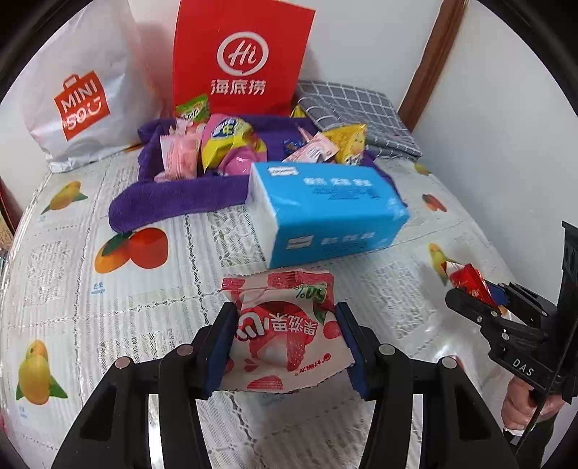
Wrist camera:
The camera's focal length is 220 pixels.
Verify: the spot at pixel (384, 167) has smaller depth from the camera than the blue tissue pack at (325, 209). Write 1 for yes and 0 for no.
0
What's the z-distance of the purple towel at (173, 198) from the camera?
199 mm
I want to know how far the spot at pixel (301, 358) is from the camera.
90 mm
What is the depth value of the red packet at (468, 281)?
129 mm
